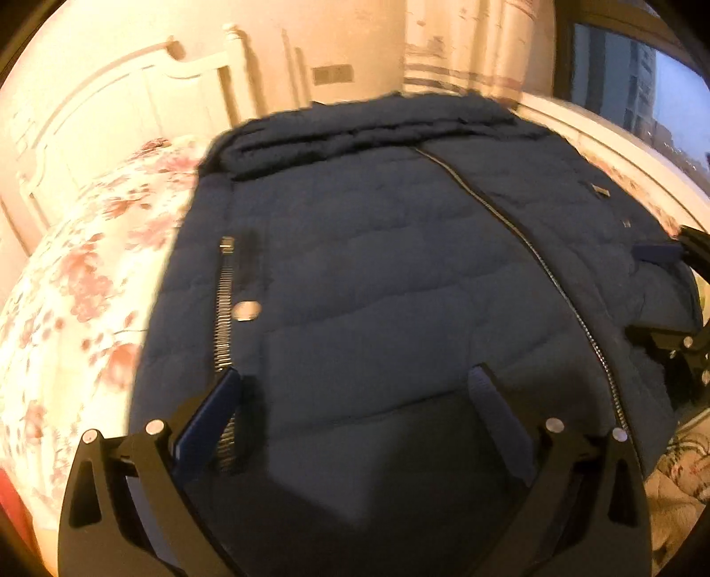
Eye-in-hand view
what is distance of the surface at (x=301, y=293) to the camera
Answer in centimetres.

From the viewpoint of this photo, the surface at (x=301, y=293) is 14.8 centimetres away.

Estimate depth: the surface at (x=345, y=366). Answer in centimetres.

From the viewpoint of this photo, the surface at (x=345, y=366) is 11.7 centimetres away.

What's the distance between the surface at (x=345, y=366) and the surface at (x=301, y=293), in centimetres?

The surface at (x=345, y=366) and the surface at (x=301, y=293) are 5.1 centimetres apart.

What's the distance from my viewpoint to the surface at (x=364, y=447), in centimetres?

The range from the camera to the surface at (x=364, y=447) is 9.3 centimetres.

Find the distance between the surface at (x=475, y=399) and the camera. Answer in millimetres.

The distance from the camera to the surface at (x=475, y=399) is 96 millimetres.

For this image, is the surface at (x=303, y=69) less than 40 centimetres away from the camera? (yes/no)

no

